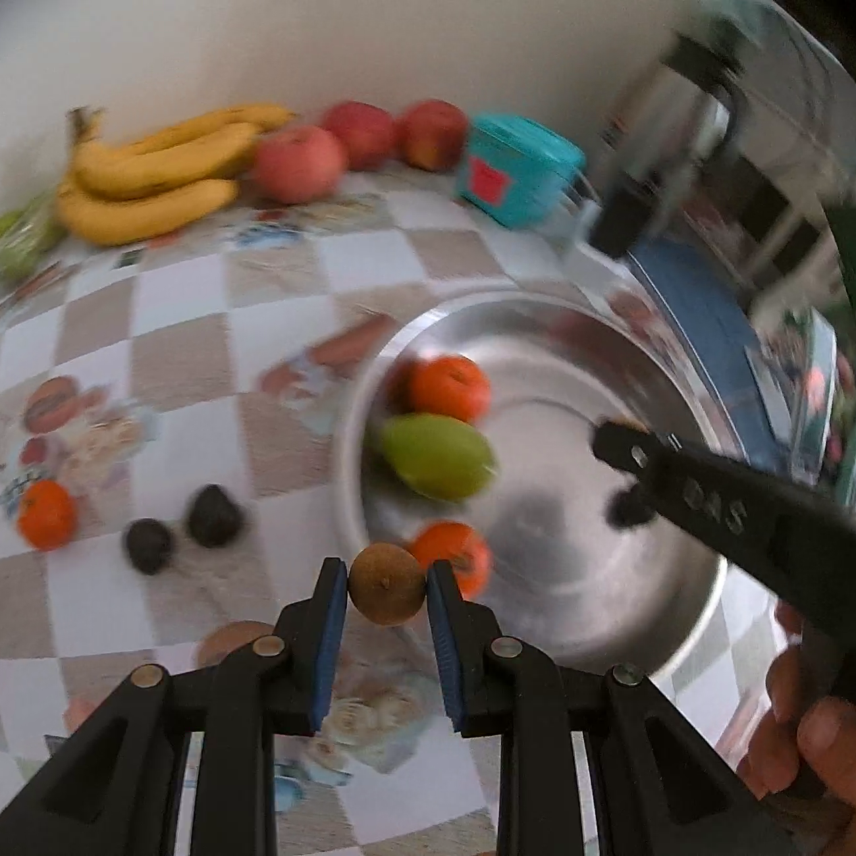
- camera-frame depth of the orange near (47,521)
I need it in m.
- ~0.150m
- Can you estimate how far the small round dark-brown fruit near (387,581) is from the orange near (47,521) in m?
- ~0.173m
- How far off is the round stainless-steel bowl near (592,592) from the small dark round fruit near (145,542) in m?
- ~0.228m
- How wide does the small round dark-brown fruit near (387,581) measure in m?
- ~0.025m
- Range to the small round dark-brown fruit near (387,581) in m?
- ~0.120m
